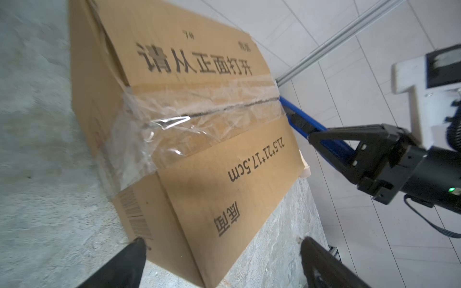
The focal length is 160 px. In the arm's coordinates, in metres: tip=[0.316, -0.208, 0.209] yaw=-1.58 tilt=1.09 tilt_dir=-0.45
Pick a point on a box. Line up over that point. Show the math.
Box: pixel (181, 117)
Where the gripper would land: (206, 245)
Offset right in the image ~ -0.032 m
Offset up in the image ~ 0.075 m
Image right, in the arm's axes = (cos(yaw), sin(yaw)) = (cos(-1.58), sin(-1.58)) = (-0.009, -1.000)
Image up, in the arm's axes = (-sin(yaw), cos(yaw)) = (1.000, -0.009)
Move = offset right * image right + offset up * image up = -0.032 * (-0.009, -1.000) + 0.075 * (1.000, -0.009) = (0.075, 0.031) m
Goal = tip + move = (0.316, -0.208) + (0.075, 0.031) = (0.391, -0.177) m
Length of the move = sqrt(0.075**2 + 0.031**2) = 0.081 m
Lined up to begin with (within 0.02 m)? 0.081 >= 0.02, so no
